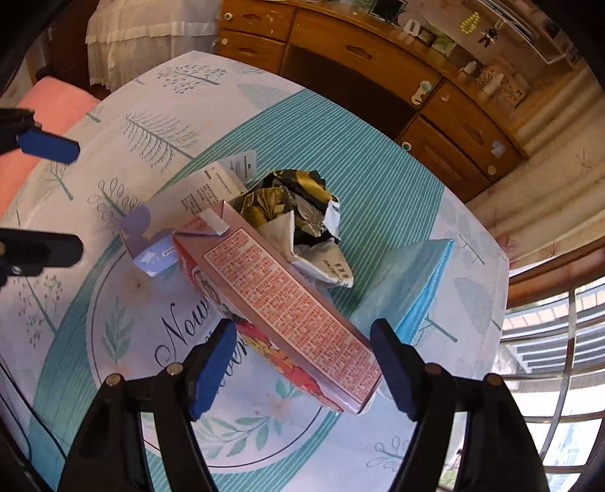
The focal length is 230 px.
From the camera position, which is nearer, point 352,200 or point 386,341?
point 386,341

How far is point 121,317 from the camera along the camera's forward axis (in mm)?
127

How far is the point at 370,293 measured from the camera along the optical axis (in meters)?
0.169

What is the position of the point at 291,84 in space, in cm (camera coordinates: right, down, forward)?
(-1.6, -23.7, 24.6)

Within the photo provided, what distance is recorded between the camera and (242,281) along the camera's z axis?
106 millimetres

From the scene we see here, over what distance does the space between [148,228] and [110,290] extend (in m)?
0.066

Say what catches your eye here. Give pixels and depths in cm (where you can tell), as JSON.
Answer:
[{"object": "white box", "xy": [177, 223]}, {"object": "wrapper", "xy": [295, 204], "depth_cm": 12.0}, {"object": "pink carton", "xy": [287, 302], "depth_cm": 10.9}, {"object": "light blue folded paper", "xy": [408, 287], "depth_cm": 14.2}]

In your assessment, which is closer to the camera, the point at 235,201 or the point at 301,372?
the point at 301,372

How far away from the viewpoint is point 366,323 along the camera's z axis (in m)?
0.155

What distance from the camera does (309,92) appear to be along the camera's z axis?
247mm

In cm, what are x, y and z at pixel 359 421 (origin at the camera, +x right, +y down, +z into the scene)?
(4.4, 12.6, 14.6)

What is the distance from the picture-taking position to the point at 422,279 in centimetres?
13.7

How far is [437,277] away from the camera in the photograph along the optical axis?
131mm

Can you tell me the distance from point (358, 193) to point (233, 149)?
0.125 m

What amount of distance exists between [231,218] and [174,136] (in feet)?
0.492

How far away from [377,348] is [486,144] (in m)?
0.720

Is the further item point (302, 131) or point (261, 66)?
point (261, 66)

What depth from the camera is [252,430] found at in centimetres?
12.7
